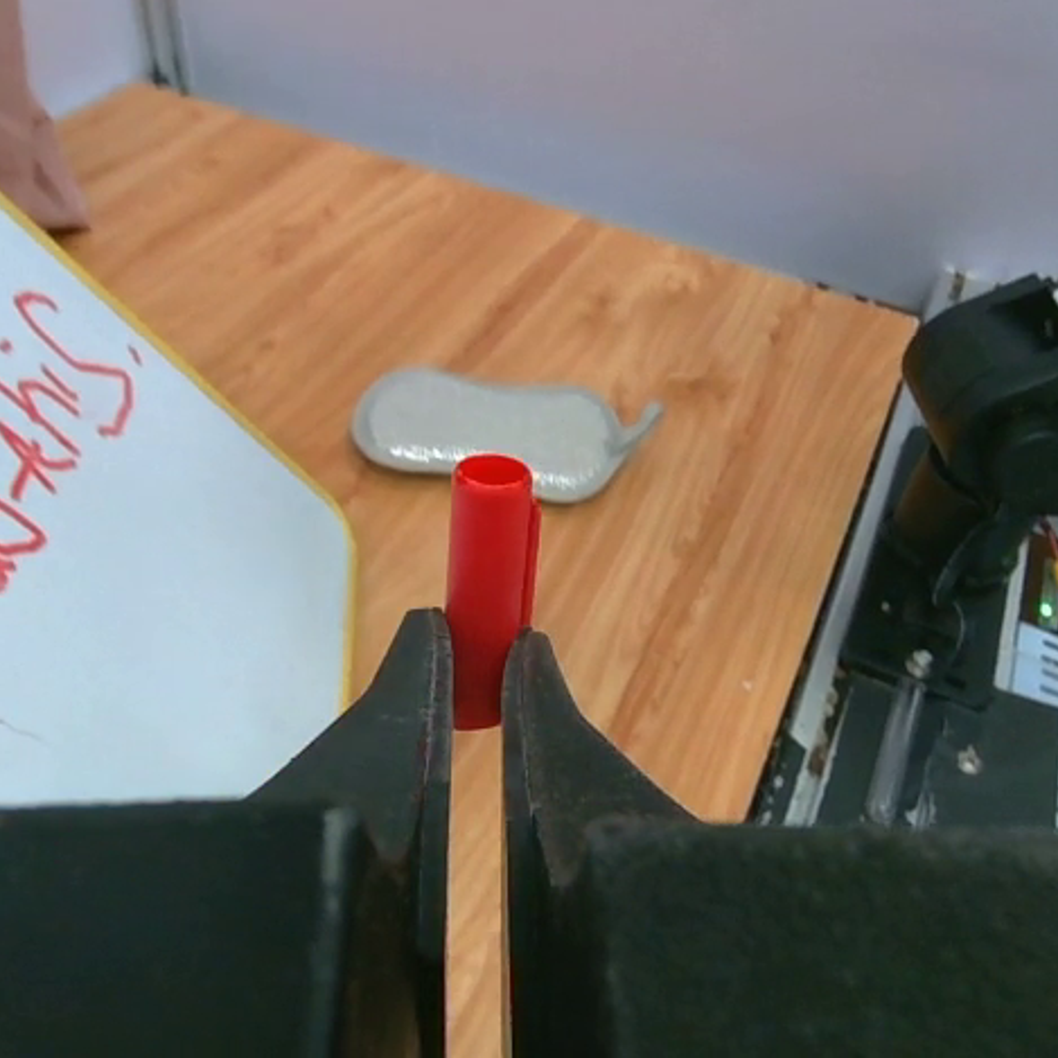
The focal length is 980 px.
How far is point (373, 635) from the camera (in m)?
0.470
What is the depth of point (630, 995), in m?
0.030
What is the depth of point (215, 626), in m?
0.358
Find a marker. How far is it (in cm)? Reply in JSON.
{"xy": [492, 495], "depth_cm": 12.9}
